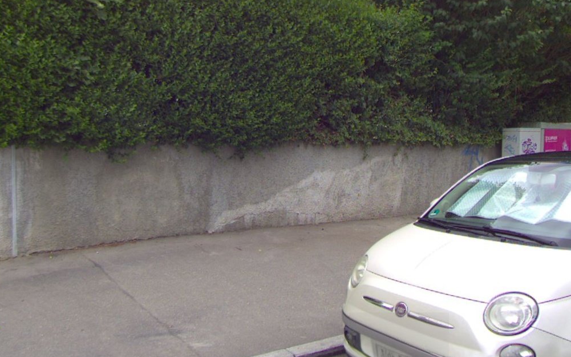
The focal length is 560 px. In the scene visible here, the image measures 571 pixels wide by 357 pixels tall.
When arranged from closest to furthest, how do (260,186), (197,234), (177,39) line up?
(177,39) → (197,234) → (260,186)

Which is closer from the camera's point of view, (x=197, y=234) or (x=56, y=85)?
(x=56, y=85)

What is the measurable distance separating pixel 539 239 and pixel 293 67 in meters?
4.80

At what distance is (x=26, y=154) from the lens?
5.99 meters

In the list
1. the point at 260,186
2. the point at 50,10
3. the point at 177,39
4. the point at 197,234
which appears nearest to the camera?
the point at 50,10

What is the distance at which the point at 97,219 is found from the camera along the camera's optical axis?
659 cm

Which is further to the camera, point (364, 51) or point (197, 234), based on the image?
point (364, 51)

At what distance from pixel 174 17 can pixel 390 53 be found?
3524 millimetres

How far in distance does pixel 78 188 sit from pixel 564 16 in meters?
8.21

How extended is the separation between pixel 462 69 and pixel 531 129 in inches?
75.8

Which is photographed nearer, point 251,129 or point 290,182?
point 251,129

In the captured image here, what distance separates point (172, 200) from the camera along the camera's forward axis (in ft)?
23.1

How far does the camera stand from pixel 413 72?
929 centimetres

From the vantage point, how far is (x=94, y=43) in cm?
616

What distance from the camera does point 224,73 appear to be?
7.12 metres

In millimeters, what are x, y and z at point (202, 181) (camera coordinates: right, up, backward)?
(-1090, -37, -7288)

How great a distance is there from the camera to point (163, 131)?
6869 millimetres

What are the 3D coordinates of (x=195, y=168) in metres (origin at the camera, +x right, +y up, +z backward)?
(-1.17, 0.13, -7.23)

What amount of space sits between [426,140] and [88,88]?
5.71 meters

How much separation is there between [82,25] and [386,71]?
15.5 feet

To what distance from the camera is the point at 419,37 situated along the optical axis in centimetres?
916

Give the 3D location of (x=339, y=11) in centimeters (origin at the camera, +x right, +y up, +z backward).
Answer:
(77, 229, -802)

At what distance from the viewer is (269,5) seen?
7379 millimetres
